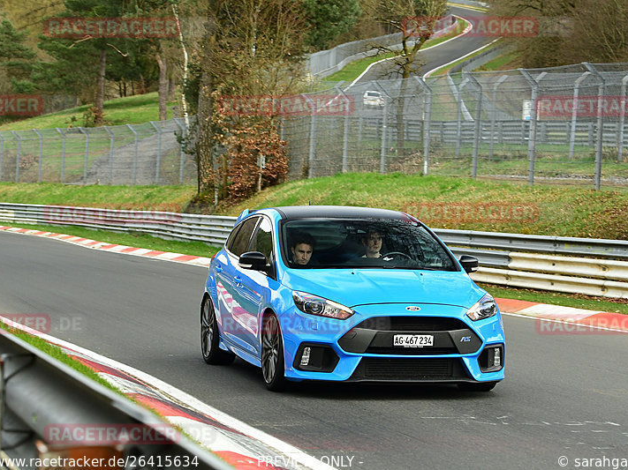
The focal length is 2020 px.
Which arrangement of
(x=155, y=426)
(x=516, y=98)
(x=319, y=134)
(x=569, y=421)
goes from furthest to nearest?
(x=319, y=134) > (x=516, y=98) > (x=569, y=421) > (x=155, y=426)

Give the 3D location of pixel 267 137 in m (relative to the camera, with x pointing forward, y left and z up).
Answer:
(68.92, 1.60, 3.35)

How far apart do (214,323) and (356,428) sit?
6.31 meters

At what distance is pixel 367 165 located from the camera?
60.2 meters

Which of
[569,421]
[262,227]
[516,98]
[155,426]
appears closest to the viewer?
[155,426]

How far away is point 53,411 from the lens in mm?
6857

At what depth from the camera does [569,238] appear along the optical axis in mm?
34329

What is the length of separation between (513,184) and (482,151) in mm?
2671

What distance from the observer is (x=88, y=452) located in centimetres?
590

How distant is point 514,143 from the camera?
4804 cm

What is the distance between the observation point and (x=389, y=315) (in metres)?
15.6

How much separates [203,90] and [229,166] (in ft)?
9.63

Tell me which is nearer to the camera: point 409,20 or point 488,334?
point 488,334

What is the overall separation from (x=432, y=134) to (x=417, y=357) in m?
38.3

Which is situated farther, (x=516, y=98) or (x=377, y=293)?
(x=516, y=98)

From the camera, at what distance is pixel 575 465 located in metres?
11.9

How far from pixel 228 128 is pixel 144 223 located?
4.59 meters

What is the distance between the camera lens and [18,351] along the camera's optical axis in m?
7.98

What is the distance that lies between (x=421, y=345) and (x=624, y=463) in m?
3.81

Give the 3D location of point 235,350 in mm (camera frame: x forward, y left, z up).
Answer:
(18800, 733, -1079)

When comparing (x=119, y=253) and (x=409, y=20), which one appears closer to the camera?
(x=119, y=253)

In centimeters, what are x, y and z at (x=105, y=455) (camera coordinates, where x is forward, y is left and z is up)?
(584, 60, -64)

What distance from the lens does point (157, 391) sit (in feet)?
54.3
